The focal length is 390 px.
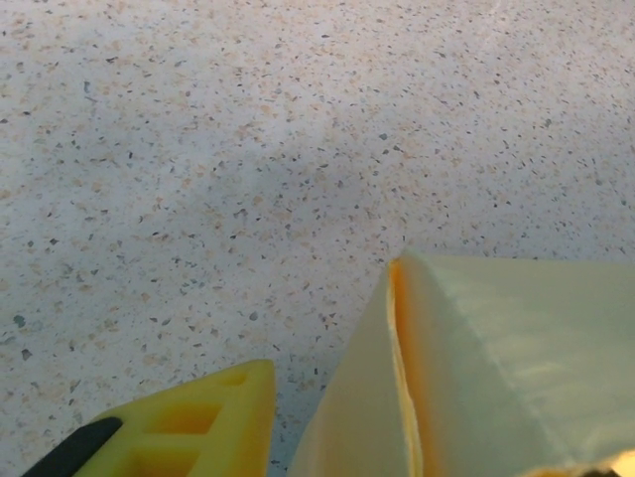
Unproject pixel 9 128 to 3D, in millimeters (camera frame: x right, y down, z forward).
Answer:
(-126, -45, 156)

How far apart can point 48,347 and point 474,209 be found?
0.617ft

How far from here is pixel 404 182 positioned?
188mm

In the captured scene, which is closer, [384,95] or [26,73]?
[26,73]

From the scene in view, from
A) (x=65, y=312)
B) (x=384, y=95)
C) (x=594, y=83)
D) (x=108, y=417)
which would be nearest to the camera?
(x=108, y=417)

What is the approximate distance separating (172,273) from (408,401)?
10.8 centimetres

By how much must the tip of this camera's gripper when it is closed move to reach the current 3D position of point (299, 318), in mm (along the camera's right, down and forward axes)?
(-8, -3, 60)

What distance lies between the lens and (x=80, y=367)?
5.14 inches

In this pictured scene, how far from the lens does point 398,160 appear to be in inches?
7.57

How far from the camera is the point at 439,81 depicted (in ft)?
0.720

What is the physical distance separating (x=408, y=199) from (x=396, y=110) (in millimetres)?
53

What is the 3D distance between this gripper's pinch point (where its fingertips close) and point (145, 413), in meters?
0.042

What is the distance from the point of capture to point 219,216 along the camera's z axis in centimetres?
16.1

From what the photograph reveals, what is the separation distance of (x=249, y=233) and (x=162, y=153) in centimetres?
5.2

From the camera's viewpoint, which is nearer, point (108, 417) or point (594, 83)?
point (108, 417)

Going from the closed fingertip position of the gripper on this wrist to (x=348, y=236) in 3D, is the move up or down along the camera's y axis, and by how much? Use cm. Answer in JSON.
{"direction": "up", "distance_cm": 3.5}

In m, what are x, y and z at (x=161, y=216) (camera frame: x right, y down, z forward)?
(-0.063, -0.009, 0.156)

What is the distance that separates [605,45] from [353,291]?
0.882 ft

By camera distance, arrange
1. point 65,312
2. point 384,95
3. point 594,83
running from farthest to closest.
point 594,83, point 384,95, point 65,312

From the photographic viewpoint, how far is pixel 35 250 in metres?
0.141

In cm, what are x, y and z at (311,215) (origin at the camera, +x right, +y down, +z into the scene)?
(-0.3, -1.0, 17.1)

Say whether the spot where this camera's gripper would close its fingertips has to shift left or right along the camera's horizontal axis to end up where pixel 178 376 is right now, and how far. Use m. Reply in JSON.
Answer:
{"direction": "left", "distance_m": 0.051}

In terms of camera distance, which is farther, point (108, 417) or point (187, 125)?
point (187, 125)

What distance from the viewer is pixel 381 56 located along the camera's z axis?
0.714 ft

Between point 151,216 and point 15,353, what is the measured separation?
0.211 feet

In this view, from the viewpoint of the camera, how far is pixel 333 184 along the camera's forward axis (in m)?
0.179

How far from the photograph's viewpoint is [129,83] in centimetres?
17.6
